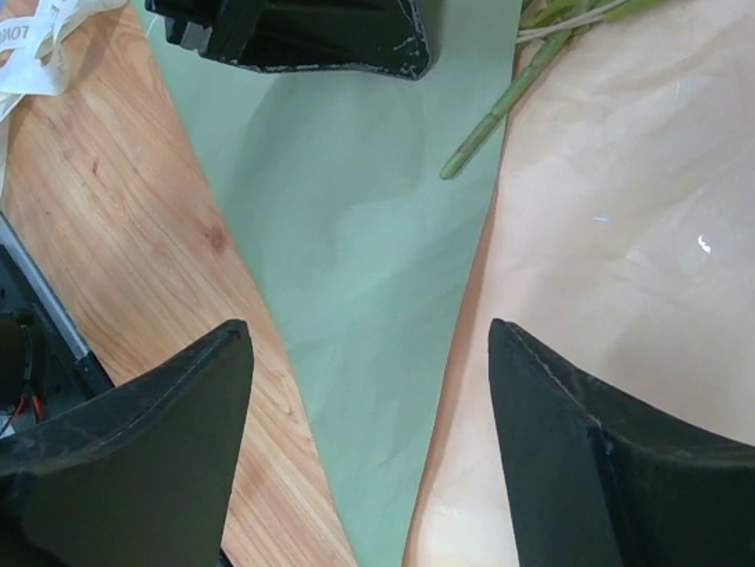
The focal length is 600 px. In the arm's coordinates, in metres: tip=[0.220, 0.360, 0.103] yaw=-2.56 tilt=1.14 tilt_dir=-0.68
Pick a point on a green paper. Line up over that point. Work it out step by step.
Green paper: at (322, 145)
Spot straight below the gripper: (487, 343)
Offset right in the image ≈ -0.077 m
Offset up in the image ≈ 0.092 m
Image right, in the arm's axes = (cos(yaw), sin(yaw)) = (cos(-2.56), sin(-2.56)) = (-0.836, -0.549)
Image up, in the arm's axes = (-sin(yaw), cos(yaw)) = (0.549, -0.836)
Move = offset right × image right + offset up × image up = -0.077 × (-0.836, -0.549) + 0.092 × (0.549, -0.836) = (0.115, -0.035) m
Target = tip + move = (0.220, 0.360) + (0.115, -0.035) = (0.335, 0.325) m
Distance to move = √(0.115² + (-0.035)²) = 0.120 m
Lined up already (within 0.02 m)? 0.120 ≥ 0.02, so no
